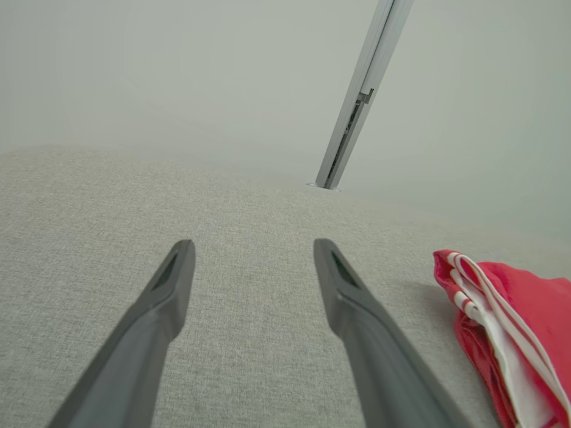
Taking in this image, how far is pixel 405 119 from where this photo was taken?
2.611 feet

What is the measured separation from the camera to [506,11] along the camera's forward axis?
2.272ft

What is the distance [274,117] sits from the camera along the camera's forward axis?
762mm

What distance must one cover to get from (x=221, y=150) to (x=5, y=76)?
0.55 metres

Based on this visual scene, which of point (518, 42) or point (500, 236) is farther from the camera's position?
point (518, 42)

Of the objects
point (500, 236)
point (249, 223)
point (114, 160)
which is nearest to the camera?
point (249, 223)

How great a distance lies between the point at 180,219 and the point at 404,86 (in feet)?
2.23

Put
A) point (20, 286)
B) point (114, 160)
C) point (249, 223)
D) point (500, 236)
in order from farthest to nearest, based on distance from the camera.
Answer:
point (500, 236) → point (114, 160) → point (249, 223) → point (20, 286)

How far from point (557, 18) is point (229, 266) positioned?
95.4 cm

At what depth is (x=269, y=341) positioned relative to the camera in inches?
8.06

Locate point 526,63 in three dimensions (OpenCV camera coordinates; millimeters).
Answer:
(583, -365, 751)

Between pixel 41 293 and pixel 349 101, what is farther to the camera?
pixel 349 101

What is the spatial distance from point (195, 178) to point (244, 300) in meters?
0.23

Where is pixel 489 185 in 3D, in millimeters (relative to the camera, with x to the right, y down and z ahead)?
(599, -83, 914)

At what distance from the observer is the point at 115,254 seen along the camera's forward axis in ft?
0.77

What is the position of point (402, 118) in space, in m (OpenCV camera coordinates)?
(0.299, -0.244, 0.794)

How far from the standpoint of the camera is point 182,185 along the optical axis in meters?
0.38

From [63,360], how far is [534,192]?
118.5cm

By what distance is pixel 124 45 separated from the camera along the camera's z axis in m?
0.65

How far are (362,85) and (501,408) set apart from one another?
70.6cm

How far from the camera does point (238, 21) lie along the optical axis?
0.65 m

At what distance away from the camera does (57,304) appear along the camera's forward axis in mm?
184

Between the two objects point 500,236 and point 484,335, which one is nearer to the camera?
point 484,335
